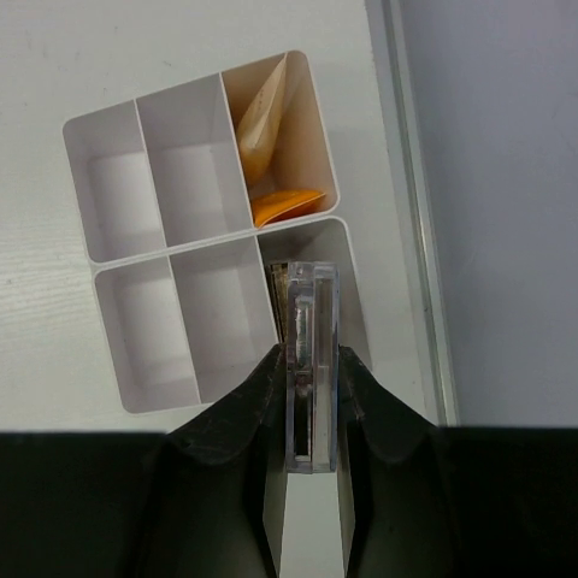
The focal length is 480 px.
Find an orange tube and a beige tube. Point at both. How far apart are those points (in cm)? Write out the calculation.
Orange tube: at (282, 205), depth ≈ 27.8 cm
Beige tube: at (261, 121), depth ≈ 25.5 cm
Gap across the image ≈ 4.3 cm
Depth gap = 27.8 - 25.5 = 2.3 cm
Straight-line distance = sqrt(gap across the image^2 + depth gap^2) = sqrt(4.3^2 + 2.3^2) = 4.9 cm
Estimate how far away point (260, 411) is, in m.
0.089
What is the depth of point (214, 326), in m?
0.368
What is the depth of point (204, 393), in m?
0.363
